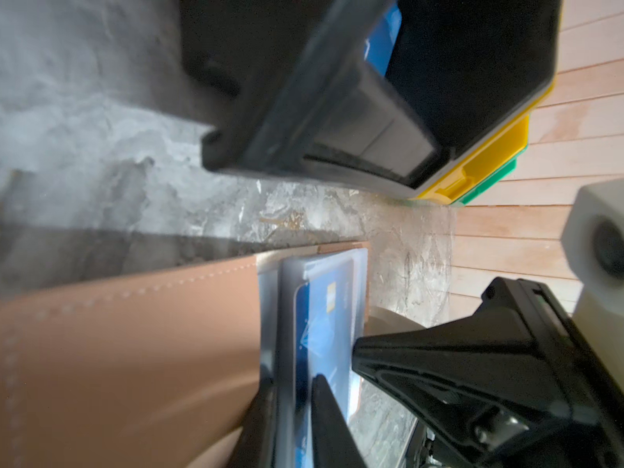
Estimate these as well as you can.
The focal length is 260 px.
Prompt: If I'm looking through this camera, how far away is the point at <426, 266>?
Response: Looks like 13.7 in.

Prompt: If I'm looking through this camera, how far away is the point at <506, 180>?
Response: Looks like 24.1 in.

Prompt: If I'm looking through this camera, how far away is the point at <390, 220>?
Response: Looks like 8.5 in.

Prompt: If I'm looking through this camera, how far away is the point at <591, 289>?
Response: Looks like 3.8 in.

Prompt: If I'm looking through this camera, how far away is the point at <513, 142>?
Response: Looks like 8.2 in.

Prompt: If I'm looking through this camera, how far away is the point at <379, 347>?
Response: Looks like 5.3 in.

